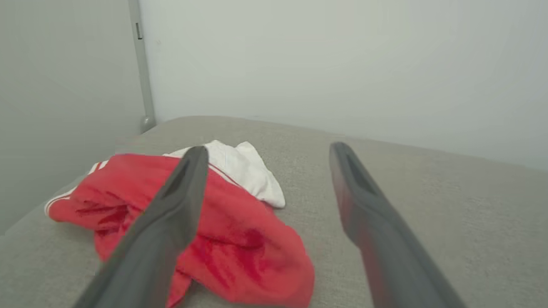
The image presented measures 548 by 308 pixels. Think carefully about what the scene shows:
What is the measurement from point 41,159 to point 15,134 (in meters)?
0.066

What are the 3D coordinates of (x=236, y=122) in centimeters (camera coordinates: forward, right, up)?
(53.2, -6.5, 5.6)

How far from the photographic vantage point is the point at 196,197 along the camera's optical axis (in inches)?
3.59

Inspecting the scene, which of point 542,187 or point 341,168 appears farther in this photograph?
point 542,187

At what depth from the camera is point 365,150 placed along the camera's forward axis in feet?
1.456

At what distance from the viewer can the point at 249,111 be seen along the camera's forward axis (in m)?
0.714

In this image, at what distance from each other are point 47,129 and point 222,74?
345 mm

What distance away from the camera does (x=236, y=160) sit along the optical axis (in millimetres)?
345

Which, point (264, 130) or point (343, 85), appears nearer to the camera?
point (264, 130)

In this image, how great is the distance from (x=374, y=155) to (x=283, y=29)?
1.094 feet

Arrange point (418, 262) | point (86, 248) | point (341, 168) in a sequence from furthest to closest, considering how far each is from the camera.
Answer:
point (86, 248)
point (341, 168)
point (418, 262)

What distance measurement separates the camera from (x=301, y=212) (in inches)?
12.47

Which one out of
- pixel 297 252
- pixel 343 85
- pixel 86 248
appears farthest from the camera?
pixel 343 85

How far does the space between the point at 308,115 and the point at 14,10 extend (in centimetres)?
53.0

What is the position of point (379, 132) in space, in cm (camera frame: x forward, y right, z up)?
(64.6, 22.5, 4.6)

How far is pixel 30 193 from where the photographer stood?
515 millimetres

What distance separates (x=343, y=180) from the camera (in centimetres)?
8.8

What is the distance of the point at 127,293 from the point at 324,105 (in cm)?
62.2

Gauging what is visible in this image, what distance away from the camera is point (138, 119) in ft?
2.450

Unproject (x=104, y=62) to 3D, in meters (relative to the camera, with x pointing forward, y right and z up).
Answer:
(0.605, -0.338, 0.183)

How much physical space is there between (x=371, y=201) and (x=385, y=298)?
0.074 ft

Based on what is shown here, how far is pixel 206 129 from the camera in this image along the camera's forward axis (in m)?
0.494

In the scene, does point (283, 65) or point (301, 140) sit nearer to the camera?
point (301, 140)
